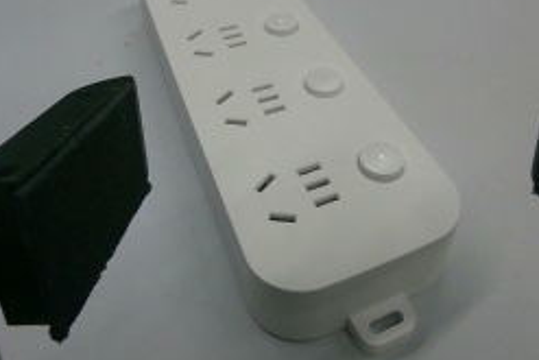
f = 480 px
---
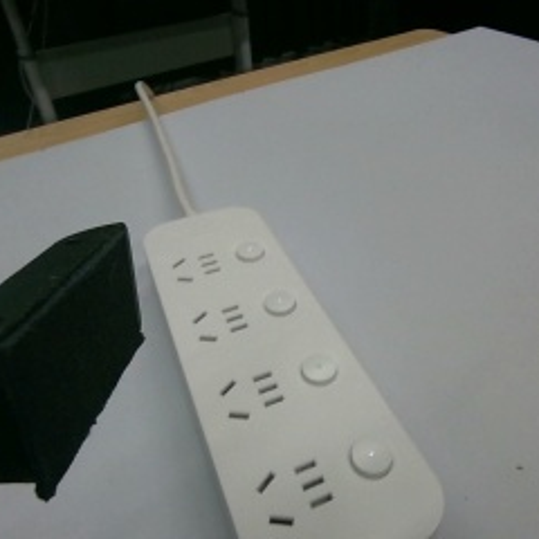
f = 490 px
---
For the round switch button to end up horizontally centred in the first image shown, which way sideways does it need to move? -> left
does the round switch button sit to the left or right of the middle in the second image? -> right
